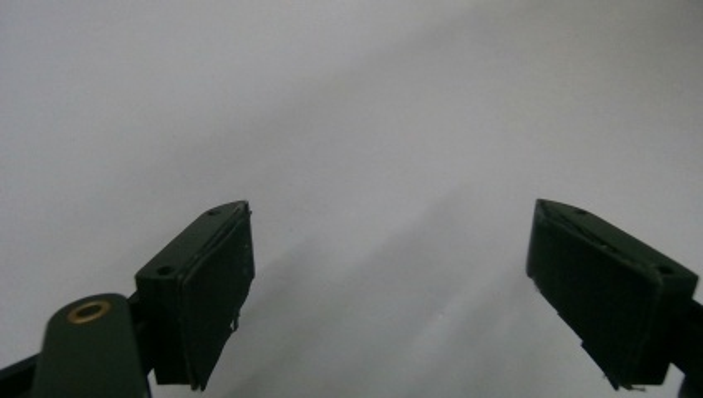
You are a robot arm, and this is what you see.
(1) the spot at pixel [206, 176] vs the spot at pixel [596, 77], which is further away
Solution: spot at pixel [596, 77]
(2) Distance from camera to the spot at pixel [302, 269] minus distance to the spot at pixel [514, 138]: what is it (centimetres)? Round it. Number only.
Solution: -3
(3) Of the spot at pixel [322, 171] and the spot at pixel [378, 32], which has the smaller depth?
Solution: spot at pixel [322, 171]
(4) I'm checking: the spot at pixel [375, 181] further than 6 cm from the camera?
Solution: yes
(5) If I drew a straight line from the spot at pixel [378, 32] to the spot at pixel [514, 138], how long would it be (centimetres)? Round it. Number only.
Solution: 9
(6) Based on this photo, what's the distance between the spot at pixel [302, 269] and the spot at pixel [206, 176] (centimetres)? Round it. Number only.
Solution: 5
